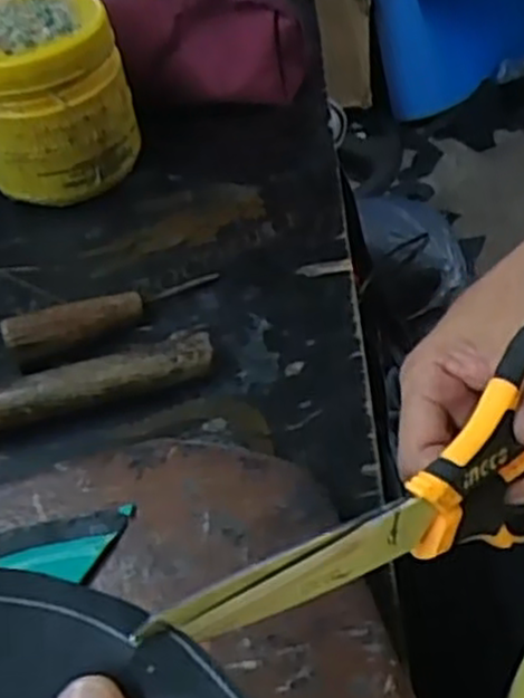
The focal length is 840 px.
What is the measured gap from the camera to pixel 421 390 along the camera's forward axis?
1.047 ft

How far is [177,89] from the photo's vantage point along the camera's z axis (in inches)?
22.36

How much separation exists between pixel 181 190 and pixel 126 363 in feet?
0.537

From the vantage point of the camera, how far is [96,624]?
20.0 cm

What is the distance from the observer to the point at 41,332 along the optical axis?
422 millimetres

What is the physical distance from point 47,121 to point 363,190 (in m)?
1.202

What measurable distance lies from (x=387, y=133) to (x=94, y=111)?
1.356 metres

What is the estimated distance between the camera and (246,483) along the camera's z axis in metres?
0.352

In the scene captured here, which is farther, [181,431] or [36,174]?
[36,174]

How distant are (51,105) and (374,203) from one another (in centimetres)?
90.1

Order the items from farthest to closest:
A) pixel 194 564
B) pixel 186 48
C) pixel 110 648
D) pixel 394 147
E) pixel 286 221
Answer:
pixel 394 147, pixel 186 48, pixel 286 221, pixel 194 564, pixel 110 648

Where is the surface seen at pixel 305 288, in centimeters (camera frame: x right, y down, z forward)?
(2.4, -3.3, 44.8)

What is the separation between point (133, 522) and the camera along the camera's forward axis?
347 mm

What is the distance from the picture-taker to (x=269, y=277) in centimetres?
45.9

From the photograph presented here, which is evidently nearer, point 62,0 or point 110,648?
point 110,648

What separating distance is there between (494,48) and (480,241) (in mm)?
637

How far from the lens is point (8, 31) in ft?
1.549

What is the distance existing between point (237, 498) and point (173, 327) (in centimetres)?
12.8

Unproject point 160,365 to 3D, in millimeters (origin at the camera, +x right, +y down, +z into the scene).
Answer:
(-48, 8, 402)

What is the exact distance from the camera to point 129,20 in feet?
1.778

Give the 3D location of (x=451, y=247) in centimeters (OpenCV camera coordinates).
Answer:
(27.5, -14.8, 118.9)

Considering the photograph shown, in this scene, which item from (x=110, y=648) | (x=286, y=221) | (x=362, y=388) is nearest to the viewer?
(x=110, y=648)

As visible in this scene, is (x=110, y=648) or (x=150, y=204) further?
(x=150, y=204)
